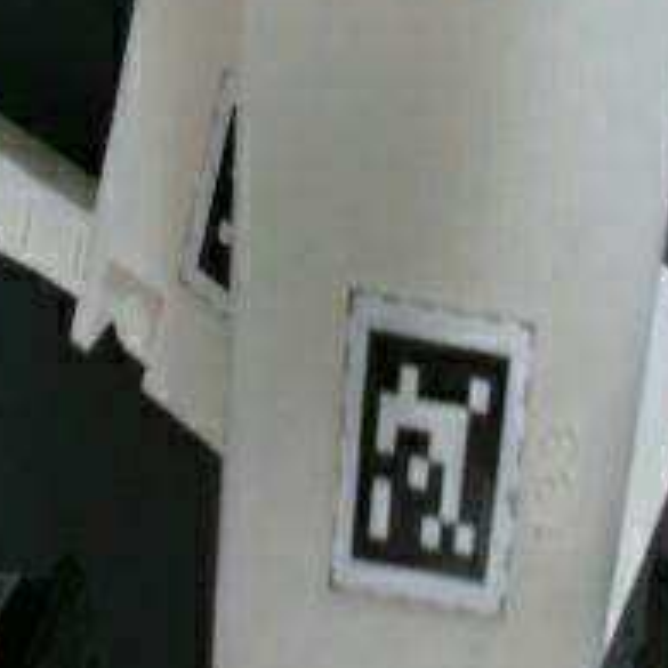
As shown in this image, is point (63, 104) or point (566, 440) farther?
point (63, 104)

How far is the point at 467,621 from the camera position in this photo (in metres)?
0.084

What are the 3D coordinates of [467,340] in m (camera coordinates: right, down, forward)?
(0.019, 0.001, 0.078)

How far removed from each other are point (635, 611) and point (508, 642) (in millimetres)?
236

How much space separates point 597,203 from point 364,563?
0.146ft

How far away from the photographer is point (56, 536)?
0.268m

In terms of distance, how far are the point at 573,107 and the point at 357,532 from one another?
0.046 m

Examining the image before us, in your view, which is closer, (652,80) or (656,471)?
(652,80)

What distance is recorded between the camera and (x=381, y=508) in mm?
82

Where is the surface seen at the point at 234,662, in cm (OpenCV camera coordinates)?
(-1.6, 2.9, 8.5)

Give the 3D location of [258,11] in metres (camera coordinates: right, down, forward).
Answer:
(-0.010, -0.024, 0.072)

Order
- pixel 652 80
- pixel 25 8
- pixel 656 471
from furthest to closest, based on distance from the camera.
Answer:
pixel 25 8, pixel 656 471, pixel 652 80

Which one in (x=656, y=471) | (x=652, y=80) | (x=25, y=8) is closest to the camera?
(x=652, y=80)

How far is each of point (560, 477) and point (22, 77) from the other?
242mm

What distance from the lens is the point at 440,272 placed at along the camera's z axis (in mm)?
77

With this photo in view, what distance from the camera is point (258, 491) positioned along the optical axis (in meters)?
0.081

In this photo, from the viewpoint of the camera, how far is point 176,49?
0.105 metres

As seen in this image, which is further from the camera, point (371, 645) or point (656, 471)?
point (656, 471)

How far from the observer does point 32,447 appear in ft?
0.856

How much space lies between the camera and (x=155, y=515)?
26.6 centimetres

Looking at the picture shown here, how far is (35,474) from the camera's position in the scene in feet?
0.863

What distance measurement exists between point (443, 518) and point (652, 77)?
4.5 cm

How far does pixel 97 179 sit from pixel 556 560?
22.1cm
